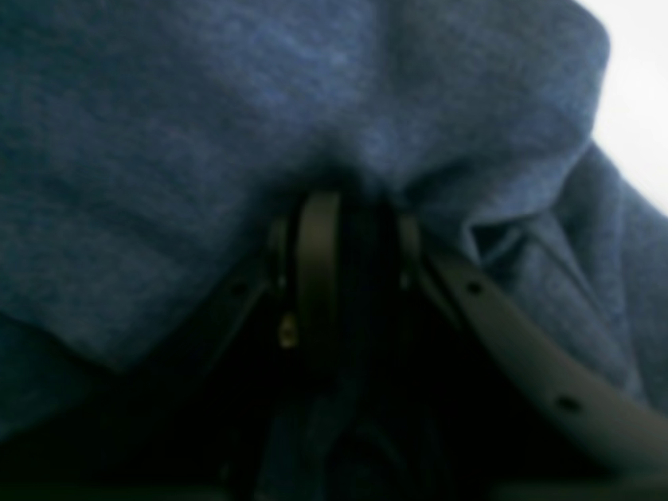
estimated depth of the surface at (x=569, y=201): 0.112 metres.
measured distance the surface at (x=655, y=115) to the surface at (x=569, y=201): 0.050 metres.
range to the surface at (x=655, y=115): 0.129 metres.
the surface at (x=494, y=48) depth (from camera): 0.098 metres.
